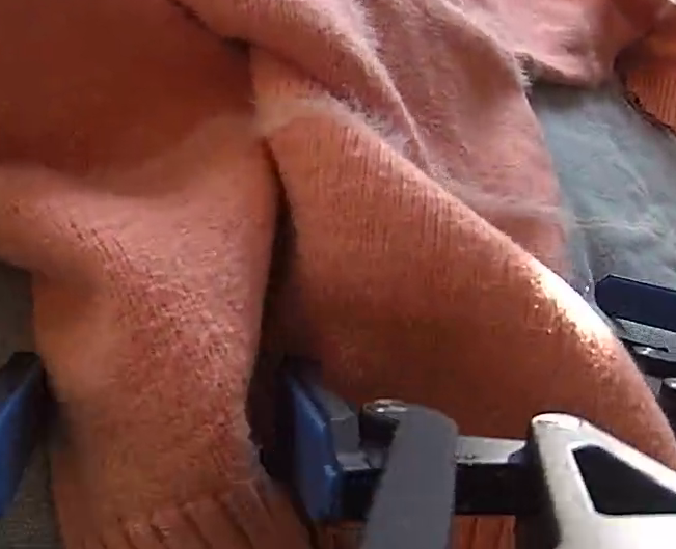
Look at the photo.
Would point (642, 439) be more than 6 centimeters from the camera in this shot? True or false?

true

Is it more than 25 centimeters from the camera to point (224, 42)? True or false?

false

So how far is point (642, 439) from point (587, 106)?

37.6 centimeters

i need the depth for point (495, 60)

33.4 centimeters

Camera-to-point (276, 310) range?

16.0 centimeters

